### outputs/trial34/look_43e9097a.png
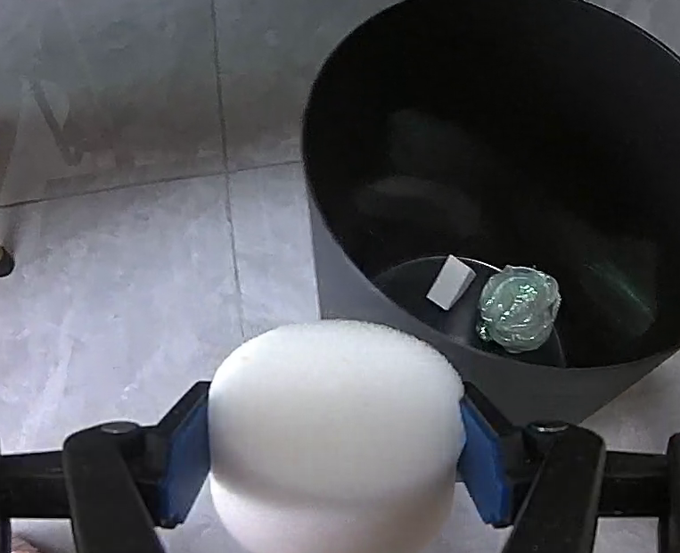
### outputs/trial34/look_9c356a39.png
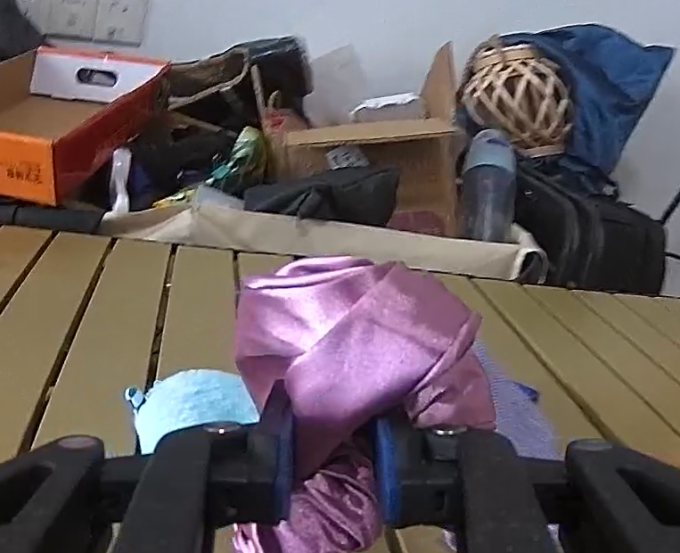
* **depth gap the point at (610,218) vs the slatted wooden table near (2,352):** 549 mm.
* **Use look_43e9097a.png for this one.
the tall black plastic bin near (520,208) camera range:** 482 mm.
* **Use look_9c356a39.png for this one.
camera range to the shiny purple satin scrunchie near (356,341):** 128 mm.
